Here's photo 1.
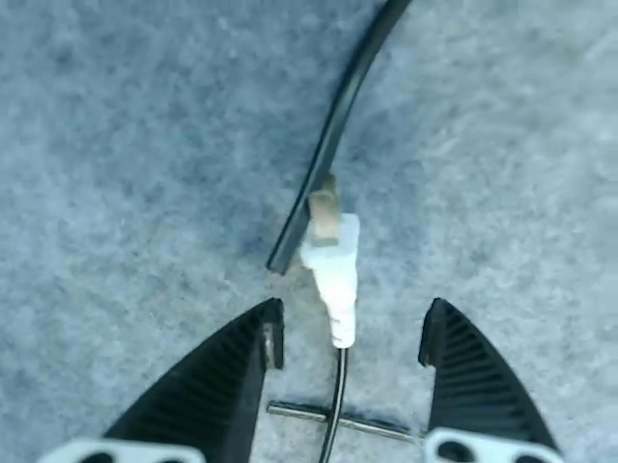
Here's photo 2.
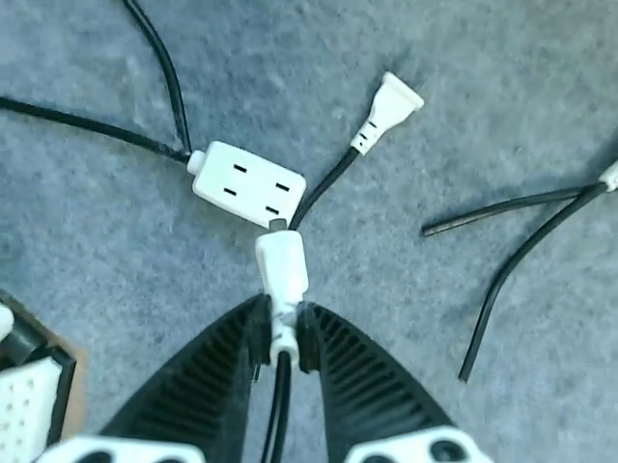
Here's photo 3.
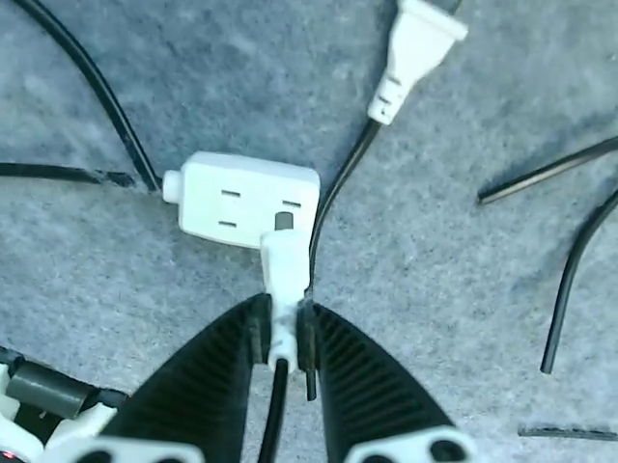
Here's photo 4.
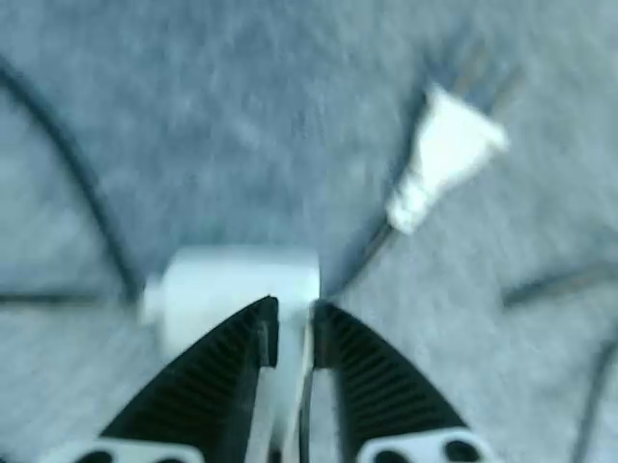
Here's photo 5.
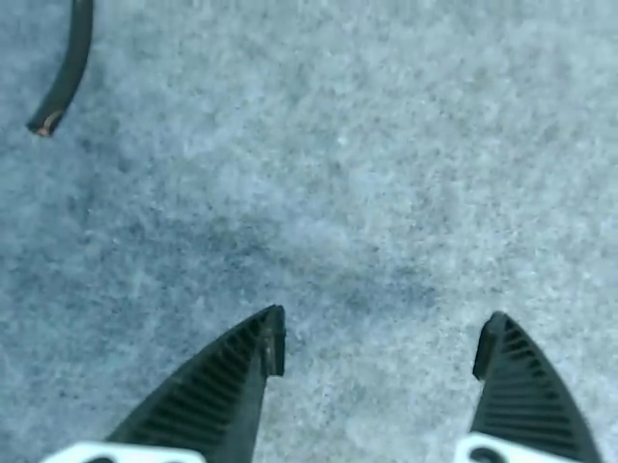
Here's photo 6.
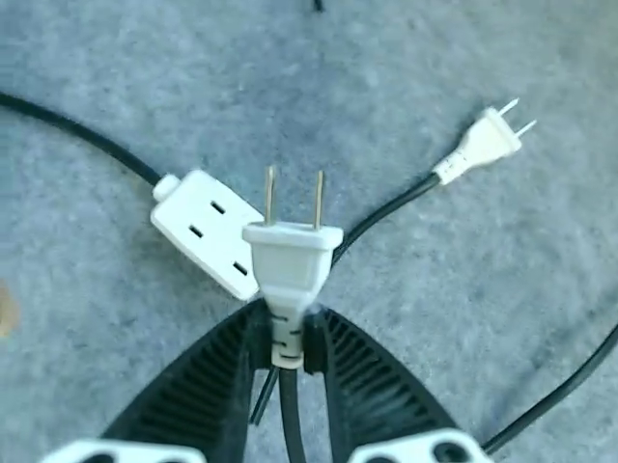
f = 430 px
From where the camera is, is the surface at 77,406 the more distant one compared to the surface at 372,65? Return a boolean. False
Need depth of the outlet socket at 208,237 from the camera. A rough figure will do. Roughly 16 centimeters
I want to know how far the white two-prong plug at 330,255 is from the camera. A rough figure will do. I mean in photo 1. Roughly 12 centimeters
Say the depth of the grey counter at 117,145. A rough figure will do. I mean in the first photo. Roughly 12 centimeters
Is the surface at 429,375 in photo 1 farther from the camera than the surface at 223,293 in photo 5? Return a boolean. True
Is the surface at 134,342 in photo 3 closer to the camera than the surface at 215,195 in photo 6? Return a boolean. False
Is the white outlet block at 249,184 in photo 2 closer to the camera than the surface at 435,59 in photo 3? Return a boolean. False
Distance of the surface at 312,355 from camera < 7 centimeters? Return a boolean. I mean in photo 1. False
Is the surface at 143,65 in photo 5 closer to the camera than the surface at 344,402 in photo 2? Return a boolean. False
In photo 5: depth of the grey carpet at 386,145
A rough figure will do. Roughly 14 centimeters
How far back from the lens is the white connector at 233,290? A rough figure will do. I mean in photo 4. Roughly 14 centimeters
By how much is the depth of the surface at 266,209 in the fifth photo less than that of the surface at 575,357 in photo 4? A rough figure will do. 2 centimeters
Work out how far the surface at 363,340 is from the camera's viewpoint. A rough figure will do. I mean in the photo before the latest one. Roughly 13 centimeters
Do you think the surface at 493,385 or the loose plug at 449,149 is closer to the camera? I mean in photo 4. The loose plug at 449,149
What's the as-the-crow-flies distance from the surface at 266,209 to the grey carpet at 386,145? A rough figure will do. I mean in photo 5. Roughly 4 centimeters
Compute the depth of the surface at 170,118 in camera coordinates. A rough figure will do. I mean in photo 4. Roughly 11 centimeters
